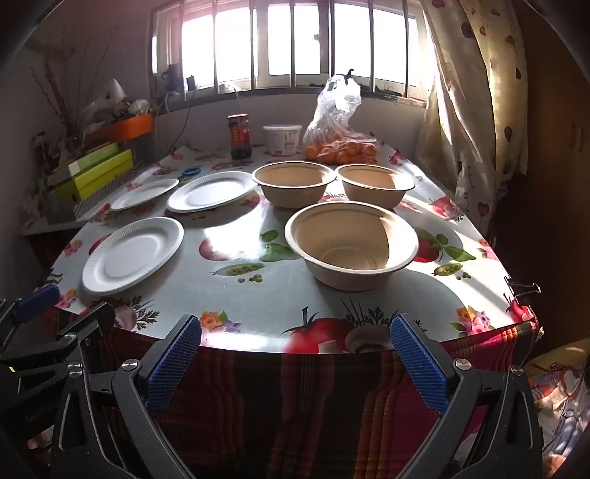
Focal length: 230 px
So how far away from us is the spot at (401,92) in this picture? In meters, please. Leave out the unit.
0.636
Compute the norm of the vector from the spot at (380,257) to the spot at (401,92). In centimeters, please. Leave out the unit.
78.7
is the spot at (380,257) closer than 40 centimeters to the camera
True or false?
true
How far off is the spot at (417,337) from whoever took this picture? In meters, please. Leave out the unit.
0.080
